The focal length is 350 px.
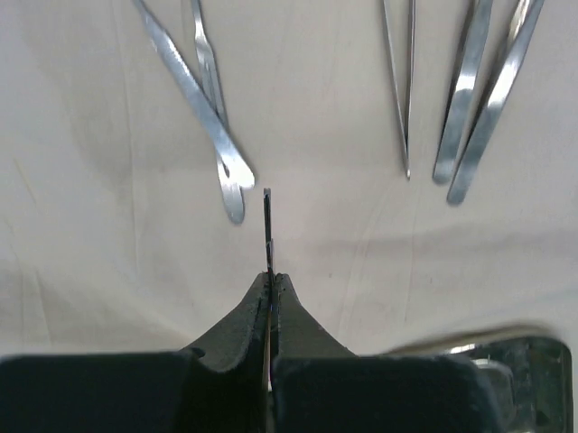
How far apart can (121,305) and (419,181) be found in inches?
8.97

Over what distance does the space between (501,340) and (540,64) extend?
0.193 meters

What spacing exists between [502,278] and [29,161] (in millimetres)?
314

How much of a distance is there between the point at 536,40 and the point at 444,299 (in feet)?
0.540

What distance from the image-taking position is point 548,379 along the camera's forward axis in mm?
277

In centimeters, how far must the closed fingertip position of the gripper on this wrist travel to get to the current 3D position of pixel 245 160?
8.6

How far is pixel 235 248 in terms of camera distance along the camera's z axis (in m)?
0.235

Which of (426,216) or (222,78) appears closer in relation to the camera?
(222,78)

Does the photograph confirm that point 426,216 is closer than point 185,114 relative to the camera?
No

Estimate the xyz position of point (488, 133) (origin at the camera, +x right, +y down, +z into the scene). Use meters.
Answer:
(0.107, -0.048, 0.194)

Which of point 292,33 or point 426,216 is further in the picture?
point 426,216

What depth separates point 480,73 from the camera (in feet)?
0.592

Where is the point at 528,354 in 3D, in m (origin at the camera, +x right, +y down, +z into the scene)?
(0.180, 0.104, 0.267)

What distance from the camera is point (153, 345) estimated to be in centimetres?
28.0

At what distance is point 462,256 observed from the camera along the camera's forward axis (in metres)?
0.231

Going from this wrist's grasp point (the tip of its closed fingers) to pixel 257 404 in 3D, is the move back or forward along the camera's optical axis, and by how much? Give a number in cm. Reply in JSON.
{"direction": "back", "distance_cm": 8.9}

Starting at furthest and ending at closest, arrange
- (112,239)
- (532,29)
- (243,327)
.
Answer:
(112,239) → (532,29) → (243,327)

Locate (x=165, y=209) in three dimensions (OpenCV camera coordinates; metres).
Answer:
(-0.082, -0.006, 0.223)

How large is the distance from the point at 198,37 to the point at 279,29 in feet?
0.137

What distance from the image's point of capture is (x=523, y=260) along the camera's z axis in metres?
0.230

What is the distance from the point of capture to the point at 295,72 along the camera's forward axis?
0.184 metres

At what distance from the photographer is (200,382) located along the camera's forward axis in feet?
0.125

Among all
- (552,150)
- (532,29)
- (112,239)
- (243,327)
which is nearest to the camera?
(243,327)

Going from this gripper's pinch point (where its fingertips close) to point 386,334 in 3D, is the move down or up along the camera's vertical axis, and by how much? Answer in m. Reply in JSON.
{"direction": "down", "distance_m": 0.062}

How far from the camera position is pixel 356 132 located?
197mm

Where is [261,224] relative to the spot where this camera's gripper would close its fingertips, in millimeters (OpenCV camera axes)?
(-13, -21, 77)

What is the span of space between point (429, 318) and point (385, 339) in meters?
0.037
